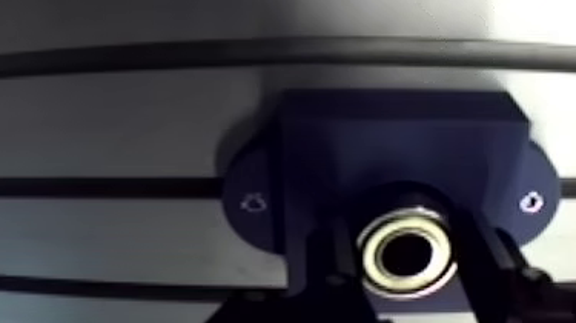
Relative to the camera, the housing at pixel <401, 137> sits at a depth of 0.171 metres.
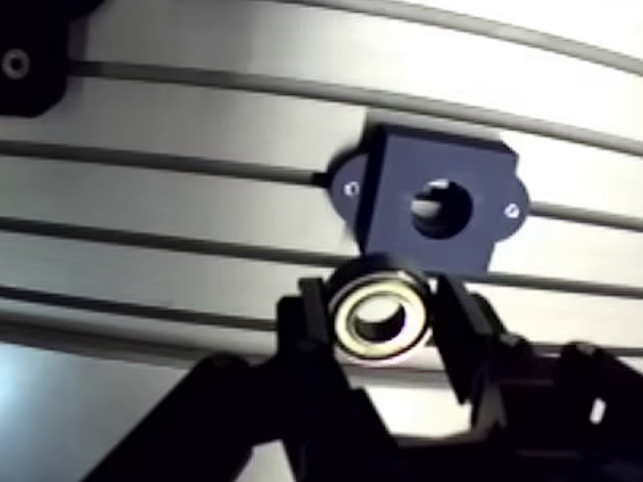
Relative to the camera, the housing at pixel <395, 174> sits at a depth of 0.316 metres.
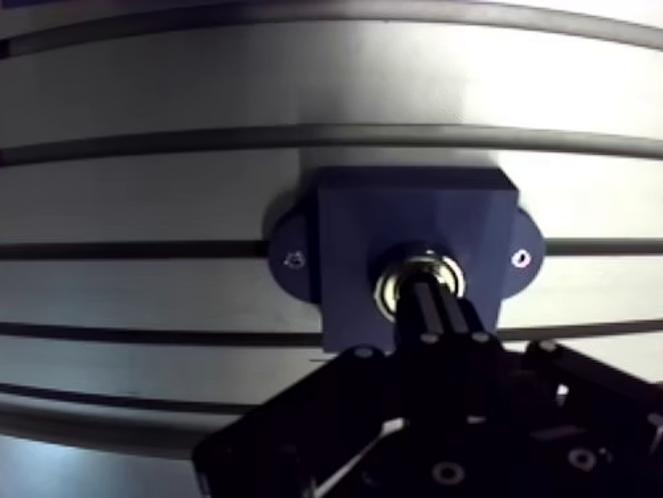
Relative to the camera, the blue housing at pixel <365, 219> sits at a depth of 0.185 metres.
